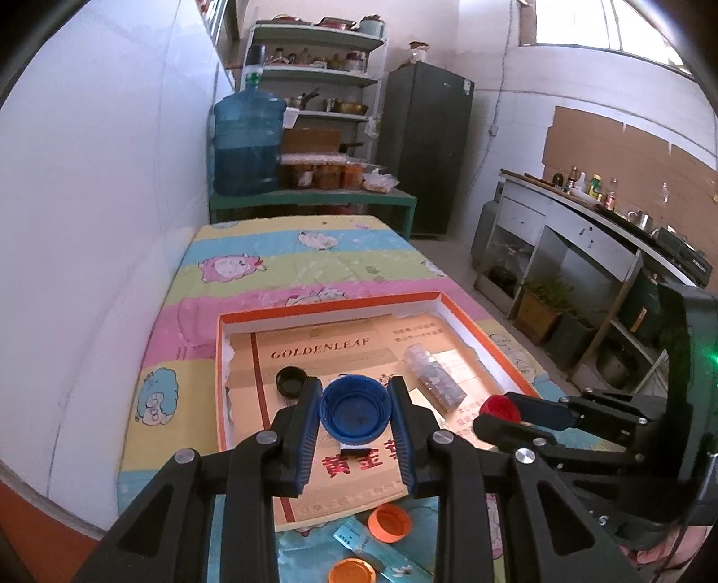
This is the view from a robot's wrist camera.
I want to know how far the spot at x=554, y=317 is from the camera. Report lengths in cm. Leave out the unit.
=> 106.9
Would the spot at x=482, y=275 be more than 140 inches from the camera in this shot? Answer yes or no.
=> No.
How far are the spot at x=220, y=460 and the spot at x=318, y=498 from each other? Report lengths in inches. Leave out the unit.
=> 5.6
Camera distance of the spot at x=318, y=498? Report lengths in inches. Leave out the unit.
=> 6.8
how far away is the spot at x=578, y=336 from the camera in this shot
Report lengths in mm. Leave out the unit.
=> 952
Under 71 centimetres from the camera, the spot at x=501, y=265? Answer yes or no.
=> No.
